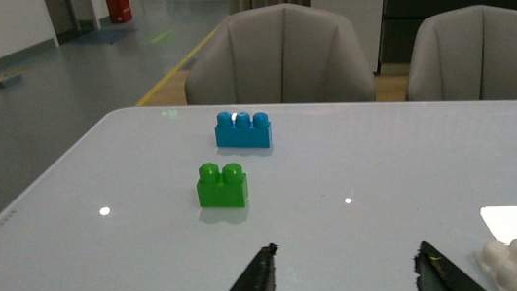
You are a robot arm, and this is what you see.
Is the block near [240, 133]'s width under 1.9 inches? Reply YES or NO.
NO

